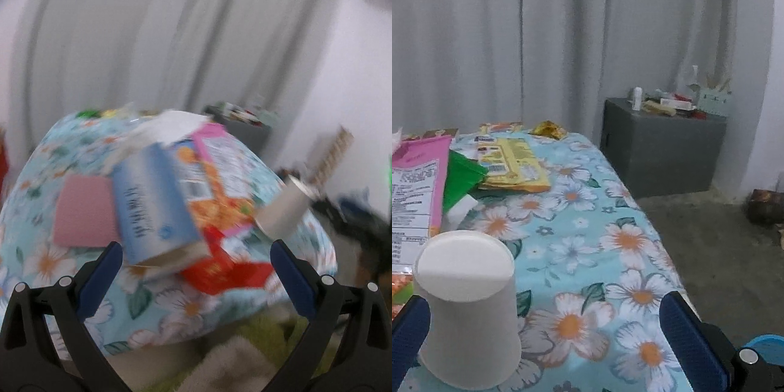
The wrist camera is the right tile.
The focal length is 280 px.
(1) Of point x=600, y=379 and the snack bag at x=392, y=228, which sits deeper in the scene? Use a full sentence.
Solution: Of point x=600, y=379 and the snack bag at x=392, y=228, the one sitting further away is the snack bag at x=392, y=228.
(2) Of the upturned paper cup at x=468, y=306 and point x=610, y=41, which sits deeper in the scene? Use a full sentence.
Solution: Of the upturned paper cup at x=468, y=306 and point x=610, y=41, the one sitting further away is point x=610, y=41.
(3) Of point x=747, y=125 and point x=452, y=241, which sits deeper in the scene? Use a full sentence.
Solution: Of point x=747, y=125 and point x=452, y=241, the one sitting further away is point x=747, y=125.
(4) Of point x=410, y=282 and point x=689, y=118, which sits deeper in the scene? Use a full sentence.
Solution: Of point x=410, y=282 and point x=689, y=118, the one sitting further away is point x=689, y=118.
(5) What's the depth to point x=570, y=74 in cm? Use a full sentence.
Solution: The depth at point x=570, y=74 is 117.8 centimeters.
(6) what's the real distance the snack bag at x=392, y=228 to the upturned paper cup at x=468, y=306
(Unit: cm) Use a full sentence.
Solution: The vector from the snack bag at x=392, y=228 to the upturned paper cup at x=468, y=306 has a length of 13.6 centimeters.
